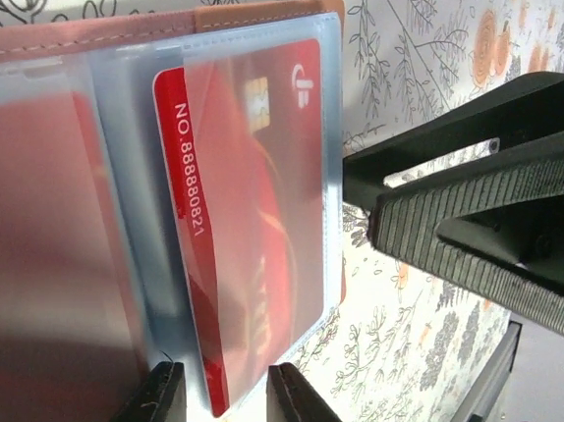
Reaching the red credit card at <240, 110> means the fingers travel 2 millimetres to the right, 57 millimetres up and 20 millimetres forward.
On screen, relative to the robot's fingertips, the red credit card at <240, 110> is higher.
